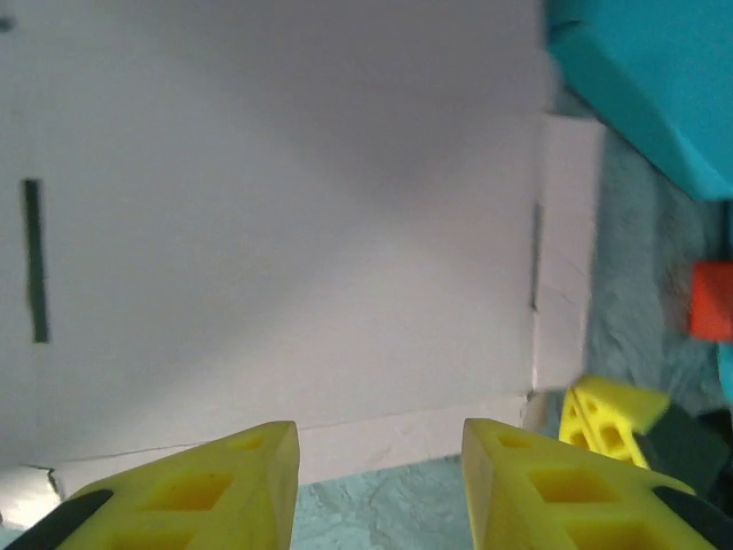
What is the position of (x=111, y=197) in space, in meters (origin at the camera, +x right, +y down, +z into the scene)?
(-0.103, -0.031, 0.176)

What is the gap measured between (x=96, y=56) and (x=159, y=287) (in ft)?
0.296

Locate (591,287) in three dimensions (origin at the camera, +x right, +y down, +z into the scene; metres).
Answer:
(0.149, 0.008, 0.304)

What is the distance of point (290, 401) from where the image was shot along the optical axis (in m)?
0.215

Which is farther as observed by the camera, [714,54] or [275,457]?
[714,54]

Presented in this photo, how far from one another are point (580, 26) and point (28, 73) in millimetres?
249

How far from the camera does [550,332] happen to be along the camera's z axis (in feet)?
0.751

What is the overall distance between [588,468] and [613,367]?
0.295 meters

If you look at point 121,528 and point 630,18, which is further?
point 630,18

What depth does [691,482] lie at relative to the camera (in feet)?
0.603

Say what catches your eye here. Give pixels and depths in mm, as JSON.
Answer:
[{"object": "pale sheet", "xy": [286, 206], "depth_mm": 210}]

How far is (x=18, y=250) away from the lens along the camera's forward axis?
0.163m

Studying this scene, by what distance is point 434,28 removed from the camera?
223 millimetres

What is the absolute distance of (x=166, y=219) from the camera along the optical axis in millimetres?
187

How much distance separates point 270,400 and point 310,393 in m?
0.019

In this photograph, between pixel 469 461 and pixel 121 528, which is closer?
pixel 121 528

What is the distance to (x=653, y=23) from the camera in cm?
25.2

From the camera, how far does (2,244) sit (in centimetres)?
16.1
